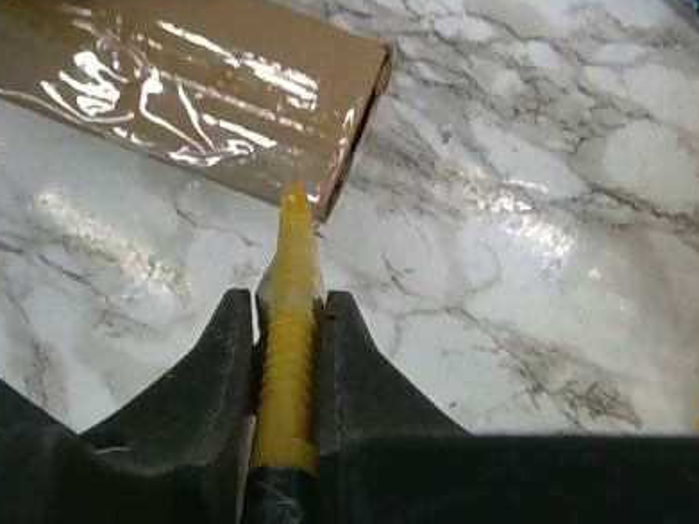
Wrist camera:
* **the spot at [630, 74] distance to camera:** 403 mm
* **more distant: the spot at [499, 63] or the spot at [235, 43]:** the spot at [499, 63]
* **closer one (the spot at [413, 374], the spot at [181, 65]):** the spot at [181, 65]
* **the spot at [433, 317] z-depth:** 421 mm
* **distance from camera to the spot at [512, 224]:** 414 mm
